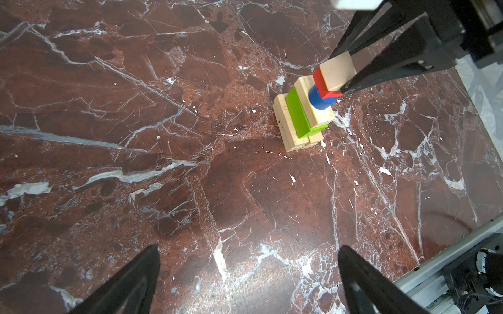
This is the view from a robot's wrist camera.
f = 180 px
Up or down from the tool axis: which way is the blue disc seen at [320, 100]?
To aim directly at the blue disc seen at [320, 100], the end effector must shift, in its own frame, up.
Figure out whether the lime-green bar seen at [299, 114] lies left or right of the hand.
right
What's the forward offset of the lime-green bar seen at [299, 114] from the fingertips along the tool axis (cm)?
About 17.2 centimetres, forward only.
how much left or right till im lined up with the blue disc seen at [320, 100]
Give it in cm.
Roughly 8.3 centimetres to the right for the blue disc seen at [320, 100].
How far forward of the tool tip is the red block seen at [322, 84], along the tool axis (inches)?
5.6 inches in the pointing direction.
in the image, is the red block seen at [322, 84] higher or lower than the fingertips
In the image, the red block seen at [322, 84] appears higher than the fingertips.
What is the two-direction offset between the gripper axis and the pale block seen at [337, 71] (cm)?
The in-plane displacement from the gripper axis to the pale block seen at [337, 71] amounts to 9.0 centimetres to the right and 8.0 centimetres up.
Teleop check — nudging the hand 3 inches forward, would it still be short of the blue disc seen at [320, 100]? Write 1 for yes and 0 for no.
1
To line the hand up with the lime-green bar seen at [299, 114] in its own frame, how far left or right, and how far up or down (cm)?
To line the gripper up with the lime-green bar seen at [299, 114] in its own frame, it should move 6.9 centimetres to the right and 2.9 centimetres up.
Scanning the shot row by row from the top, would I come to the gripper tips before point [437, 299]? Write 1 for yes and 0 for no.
1.
